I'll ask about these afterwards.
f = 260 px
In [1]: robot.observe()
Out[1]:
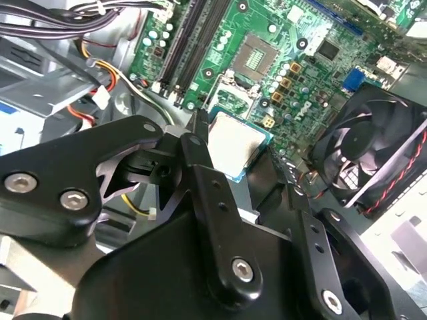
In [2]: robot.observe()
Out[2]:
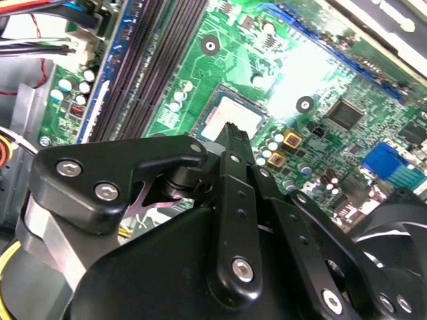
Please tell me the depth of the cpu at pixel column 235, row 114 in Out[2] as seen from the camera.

18.2 centimeters

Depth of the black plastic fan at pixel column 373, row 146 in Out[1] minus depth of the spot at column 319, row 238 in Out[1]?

12.6 centimeters

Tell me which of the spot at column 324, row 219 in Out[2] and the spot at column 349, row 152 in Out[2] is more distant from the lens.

the spot at column 349, row 152 in Out[2]

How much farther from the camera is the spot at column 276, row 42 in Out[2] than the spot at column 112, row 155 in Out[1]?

7.8 centimeters

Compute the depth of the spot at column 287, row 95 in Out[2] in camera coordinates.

17.9 centimeters

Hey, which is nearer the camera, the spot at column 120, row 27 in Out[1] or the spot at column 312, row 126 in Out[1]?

the spot at column 120, row 27 in Out[1]

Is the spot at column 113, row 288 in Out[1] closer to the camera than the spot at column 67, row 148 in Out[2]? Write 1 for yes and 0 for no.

1

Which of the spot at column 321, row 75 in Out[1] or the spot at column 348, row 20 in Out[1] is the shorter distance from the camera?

the spot at column 348, row 20 in Out[1]

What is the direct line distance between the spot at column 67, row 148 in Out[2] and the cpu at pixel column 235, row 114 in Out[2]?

12.2 centimeters

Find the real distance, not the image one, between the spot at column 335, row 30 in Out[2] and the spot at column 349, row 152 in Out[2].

11.4 centimeters

